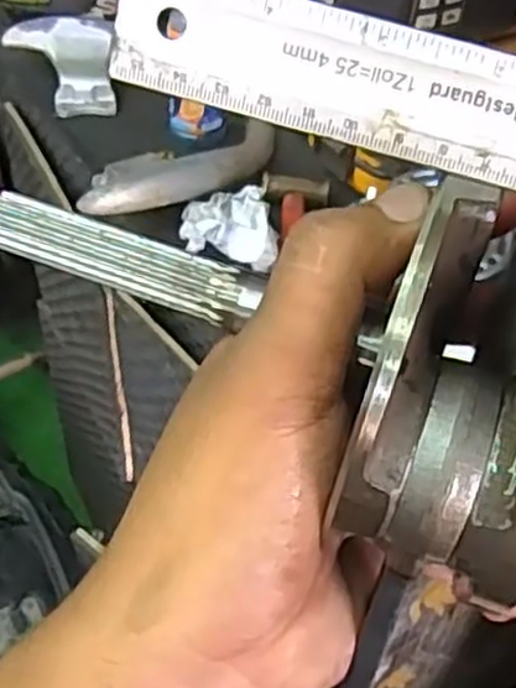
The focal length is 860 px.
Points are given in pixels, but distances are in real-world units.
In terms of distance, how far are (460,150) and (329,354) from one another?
0.054 metres

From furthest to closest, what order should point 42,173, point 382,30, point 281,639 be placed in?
point 42,173 → point 281,639 → point 382,30

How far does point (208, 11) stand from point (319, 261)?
0.060 meters

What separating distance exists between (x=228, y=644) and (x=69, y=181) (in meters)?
0.887

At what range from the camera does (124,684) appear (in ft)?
0.660

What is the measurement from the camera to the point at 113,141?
1037mm

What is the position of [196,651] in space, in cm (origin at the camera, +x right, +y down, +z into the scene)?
(-1.4, 6.9, 20.0)

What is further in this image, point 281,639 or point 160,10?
point 281,639

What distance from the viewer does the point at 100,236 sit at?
224 millimetres

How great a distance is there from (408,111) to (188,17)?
5.2 centimetres

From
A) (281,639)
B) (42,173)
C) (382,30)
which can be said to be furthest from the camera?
(42,173)

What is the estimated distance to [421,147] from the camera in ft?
0.610

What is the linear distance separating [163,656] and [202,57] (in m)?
0.134

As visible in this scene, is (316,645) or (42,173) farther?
(42,173)

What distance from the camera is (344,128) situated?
188 mm

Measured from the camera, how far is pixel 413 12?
32.58 inches

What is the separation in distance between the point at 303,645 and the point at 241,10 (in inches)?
5.79

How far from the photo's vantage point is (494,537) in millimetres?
172

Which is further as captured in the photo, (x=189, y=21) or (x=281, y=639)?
(x=281, y=639)

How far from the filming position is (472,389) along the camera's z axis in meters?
0.180

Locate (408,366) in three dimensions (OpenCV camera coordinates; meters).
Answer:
(0.032, 0.005, 0.180)

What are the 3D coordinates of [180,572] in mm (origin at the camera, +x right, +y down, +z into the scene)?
(-17, 50, 193)

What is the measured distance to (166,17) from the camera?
18.6 cm
